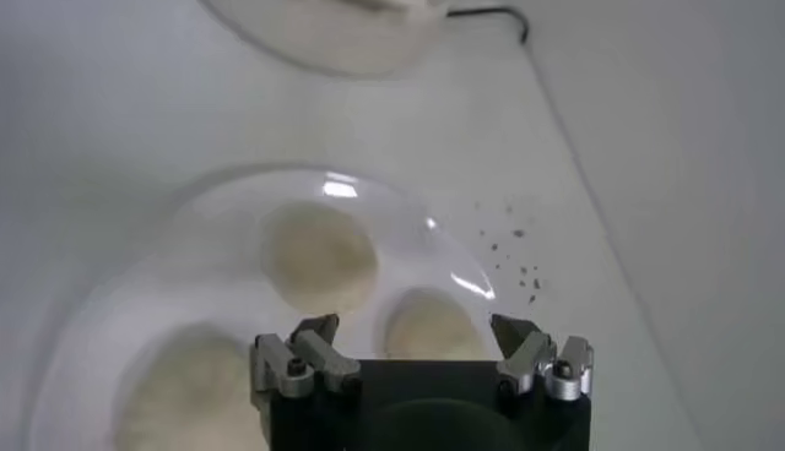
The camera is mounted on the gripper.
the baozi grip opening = 89 mm.
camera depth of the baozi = 306 mm.
